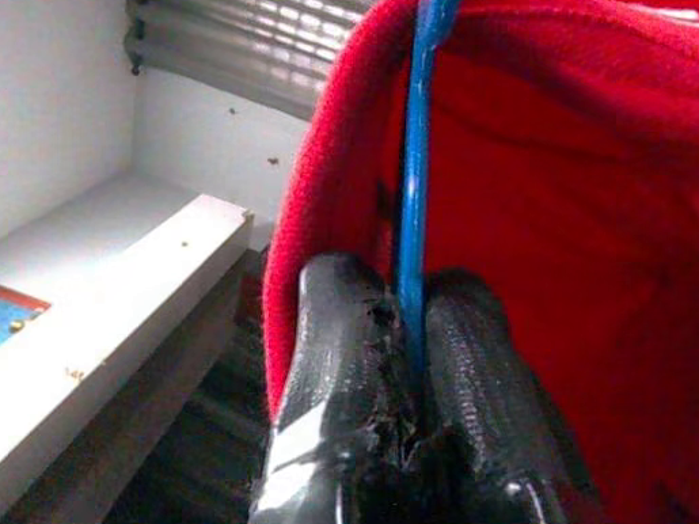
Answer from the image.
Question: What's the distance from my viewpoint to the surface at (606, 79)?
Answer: 9.2 cm.

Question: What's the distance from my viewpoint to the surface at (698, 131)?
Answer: 9.3 cm.

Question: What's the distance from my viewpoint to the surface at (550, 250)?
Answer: 14.5 cm.

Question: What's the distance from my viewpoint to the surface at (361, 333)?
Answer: 6.9 cm.

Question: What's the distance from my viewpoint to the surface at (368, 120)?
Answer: 9.2 cm.

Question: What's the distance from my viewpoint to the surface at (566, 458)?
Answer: 6.1 cm.

